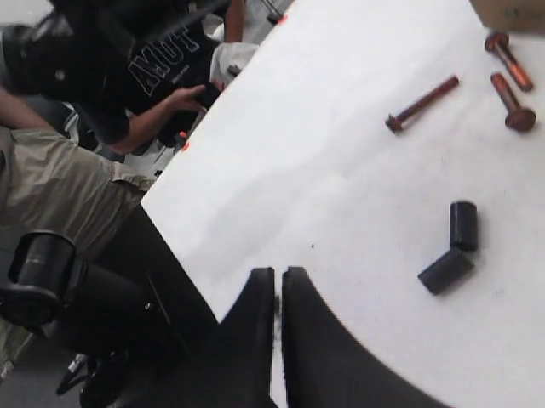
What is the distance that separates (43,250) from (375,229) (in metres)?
0.347

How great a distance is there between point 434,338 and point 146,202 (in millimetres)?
556

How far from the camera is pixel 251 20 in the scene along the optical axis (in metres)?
2.277

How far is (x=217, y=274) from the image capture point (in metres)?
0.465

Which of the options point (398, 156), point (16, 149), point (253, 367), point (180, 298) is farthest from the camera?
point (16, 149)

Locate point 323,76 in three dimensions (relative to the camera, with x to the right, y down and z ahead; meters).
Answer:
(0.060, -0.141, 0.544)

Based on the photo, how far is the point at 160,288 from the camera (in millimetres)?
530

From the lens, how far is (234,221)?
1.635 ft

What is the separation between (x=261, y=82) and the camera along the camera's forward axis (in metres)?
0.664

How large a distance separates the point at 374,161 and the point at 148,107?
911 mm

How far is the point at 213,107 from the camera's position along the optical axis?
29.35 inches

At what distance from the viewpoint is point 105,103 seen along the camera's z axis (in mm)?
1102

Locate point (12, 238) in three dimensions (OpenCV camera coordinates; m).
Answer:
(-0.273, 0.055, 0.435)

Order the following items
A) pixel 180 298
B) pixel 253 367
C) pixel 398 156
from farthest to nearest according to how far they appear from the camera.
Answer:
pixel 180 298
pixel 398 156
pixel 253 367

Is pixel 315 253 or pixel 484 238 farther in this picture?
pixel 315 253

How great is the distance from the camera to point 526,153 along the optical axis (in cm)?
29.4

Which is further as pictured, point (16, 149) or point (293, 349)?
point (16, 149)

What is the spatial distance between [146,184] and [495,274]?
70.5 cm

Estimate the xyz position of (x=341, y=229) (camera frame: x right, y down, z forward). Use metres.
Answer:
(0.057, 0.039, 0.375)

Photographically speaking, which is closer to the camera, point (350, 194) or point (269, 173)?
point (350, 194)

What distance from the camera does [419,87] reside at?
0.409m

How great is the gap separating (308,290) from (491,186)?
0.805ft

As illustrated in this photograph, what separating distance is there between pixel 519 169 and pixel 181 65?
105.1cm
